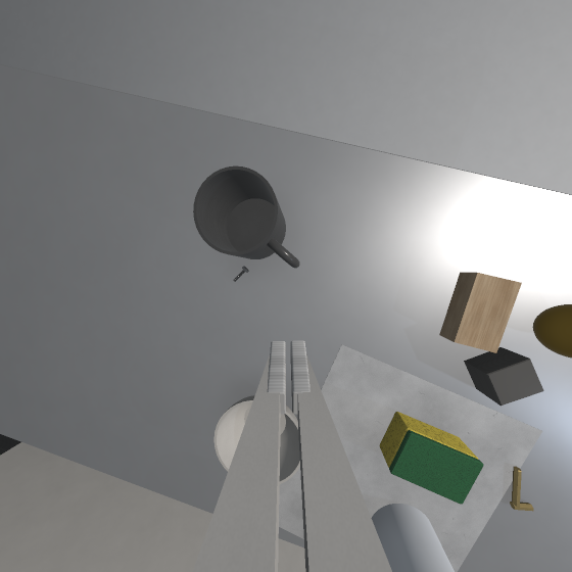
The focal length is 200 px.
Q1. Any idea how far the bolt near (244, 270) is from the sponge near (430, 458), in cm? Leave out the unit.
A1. 30.5

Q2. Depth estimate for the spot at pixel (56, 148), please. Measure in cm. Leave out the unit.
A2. 28.4

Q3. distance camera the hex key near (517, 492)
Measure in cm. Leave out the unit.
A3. 25.4

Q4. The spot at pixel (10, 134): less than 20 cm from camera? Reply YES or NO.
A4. NO

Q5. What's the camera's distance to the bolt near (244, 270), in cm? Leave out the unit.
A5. 26.2

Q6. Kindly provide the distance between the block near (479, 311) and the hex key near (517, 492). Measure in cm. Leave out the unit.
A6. 24.3

